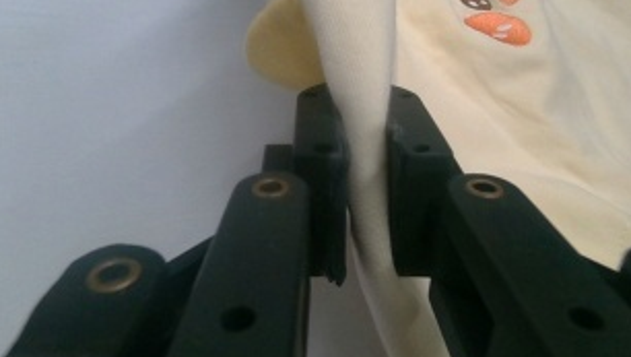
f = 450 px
Which lies at the greater depth: the spot at (489, 9) or the spot at (38, 291)?
Answer: It would be the spot at (489, 9).
Camera-to-spot at (225, 197) range? Give it in metres.
Answer: Roughly 0.151 meters.
distance from the spot at (5, 184) to the spot at (130, 77)? Give it in metres.
Answer: ~0.053 meters
